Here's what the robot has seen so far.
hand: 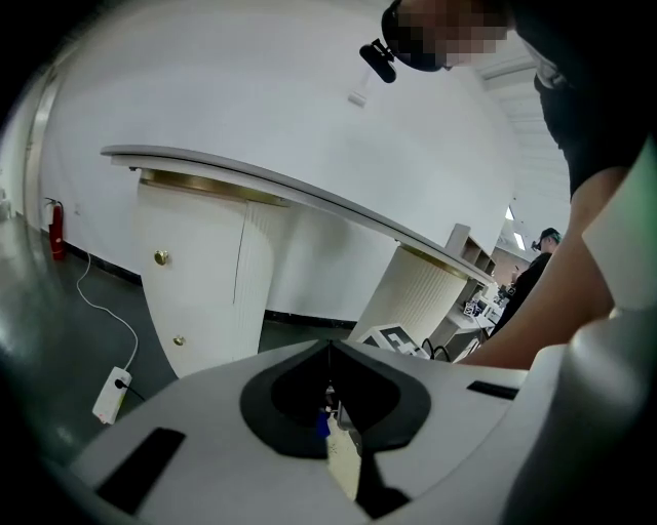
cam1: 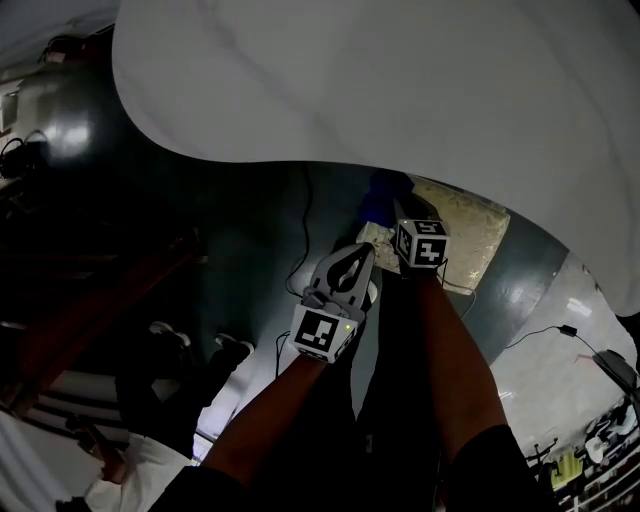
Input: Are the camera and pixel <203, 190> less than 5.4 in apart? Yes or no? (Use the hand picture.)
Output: No.
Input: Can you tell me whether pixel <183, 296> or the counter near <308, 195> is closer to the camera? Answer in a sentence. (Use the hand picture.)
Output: For pixel <183, 296> versus the counter near <308, 195>, closer to the camera is the counter near <308, 195>.
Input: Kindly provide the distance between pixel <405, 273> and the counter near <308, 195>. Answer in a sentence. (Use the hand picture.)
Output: The actual distance between pixel <405, 273> and the counter near <308, 195> is close to 16.4 in.
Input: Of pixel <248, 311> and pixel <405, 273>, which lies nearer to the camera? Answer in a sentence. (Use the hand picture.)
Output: Depth-wise, of pixel <248, 311> and pixel <405, 273>, the nearer is pixel <248, 311>.
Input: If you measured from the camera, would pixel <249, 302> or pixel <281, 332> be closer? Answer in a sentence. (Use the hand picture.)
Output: The nearer to the camera, of pixel <249, 302> and pixel <281, 332>, is pixel <249, 302>.
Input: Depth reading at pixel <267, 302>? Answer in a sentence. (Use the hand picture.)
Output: The scene depth at pixel <267, 302> is 34.8 in.
